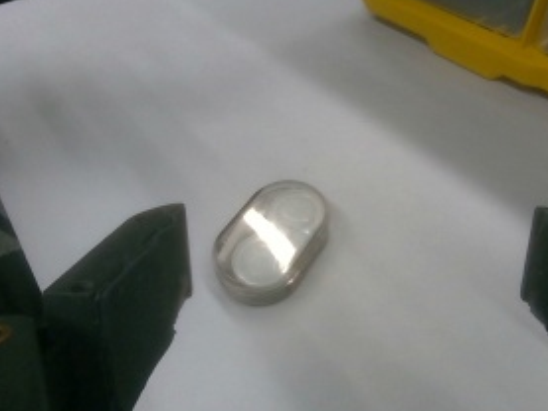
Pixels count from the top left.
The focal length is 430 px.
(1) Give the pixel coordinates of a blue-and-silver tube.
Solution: No blue-and-silver tube in view, so I can't say.
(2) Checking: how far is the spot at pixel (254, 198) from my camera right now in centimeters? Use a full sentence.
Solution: The image puts the spot at pixel (254, 198) at a depth of 21.2cm.
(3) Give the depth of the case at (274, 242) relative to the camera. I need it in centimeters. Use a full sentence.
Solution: The camera's distance to the case at (274, 242) comes out to 19.5cm.
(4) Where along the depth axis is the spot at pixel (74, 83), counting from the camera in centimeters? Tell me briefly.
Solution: The depth of the spot at pixel (74, 83) is 32.3cm.
